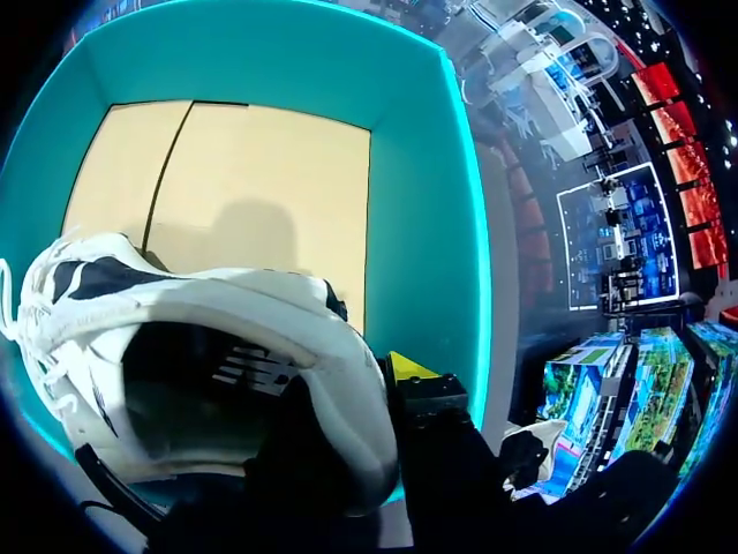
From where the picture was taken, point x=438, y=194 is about 14.1 centimetres away.
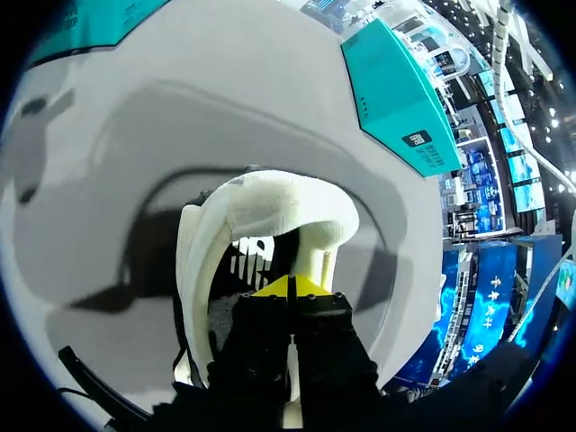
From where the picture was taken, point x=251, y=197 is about 7.4 centimetres away.
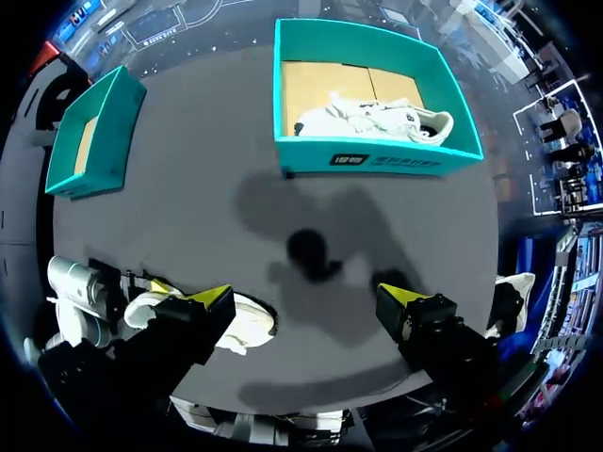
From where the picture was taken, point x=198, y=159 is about 35.4 centimetres away.
